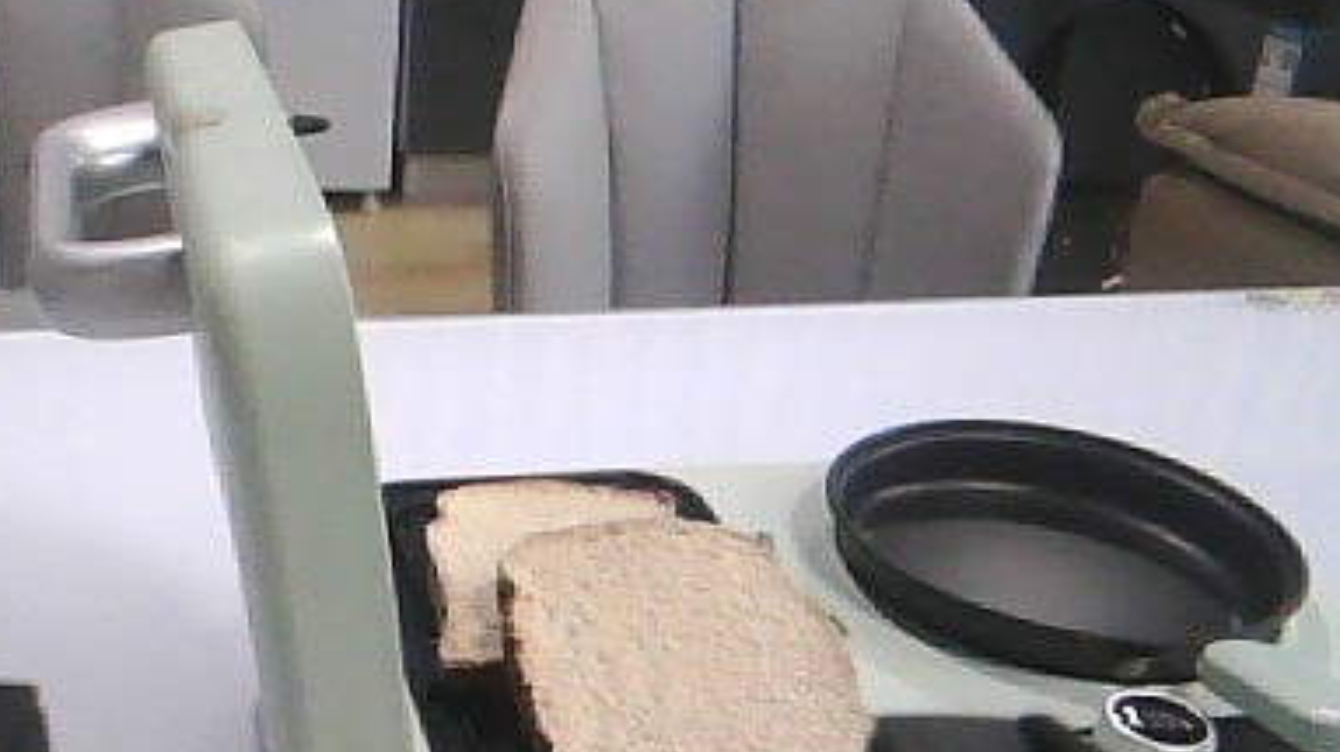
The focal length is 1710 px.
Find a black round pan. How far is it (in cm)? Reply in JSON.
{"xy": [1054, 550], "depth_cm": 64.8}
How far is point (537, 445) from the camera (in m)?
0.829
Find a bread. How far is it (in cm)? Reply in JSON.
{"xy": [687, 690], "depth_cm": 49.1}
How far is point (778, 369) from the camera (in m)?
0.934
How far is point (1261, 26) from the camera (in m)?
2.027
